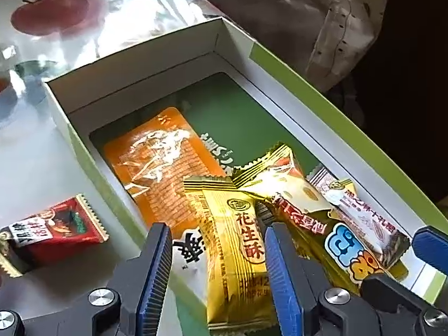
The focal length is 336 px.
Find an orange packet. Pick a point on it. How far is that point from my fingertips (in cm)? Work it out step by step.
Where the fingertips would meet: at (214, 235), depth ≈ 13.1 cm
Orange packet: at (158, 164), depth ≈ 19.3 cm
Ahead = object depth − fingertip depth = 19.3 − 13.1 = 6.2 cm
Right of the fingertips ≈ -3.3 cm
Down from the fingertips ≈ -2.5 cm
Total distance = √(ahead² + right² + down²) = √(6.2² + (-3.3)² + (-2.5)²) = 7.5 cm
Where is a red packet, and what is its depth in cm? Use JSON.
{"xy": [54, 232], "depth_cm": 15.4}
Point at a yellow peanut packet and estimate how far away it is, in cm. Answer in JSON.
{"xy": [237, 262], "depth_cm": 13.6}
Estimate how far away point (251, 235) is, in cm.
14.7
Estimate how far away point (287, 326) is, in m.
0.077
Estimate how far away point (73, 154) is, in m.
0.199
